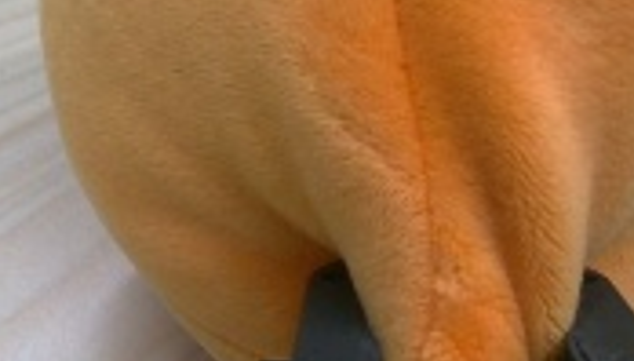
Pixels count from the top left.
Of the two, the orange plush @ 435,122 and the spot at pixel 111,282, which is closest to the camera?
It looks like the orange plush @ 435,122 is nearer.
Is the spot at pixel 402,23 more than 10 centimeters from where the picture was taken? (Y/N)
N
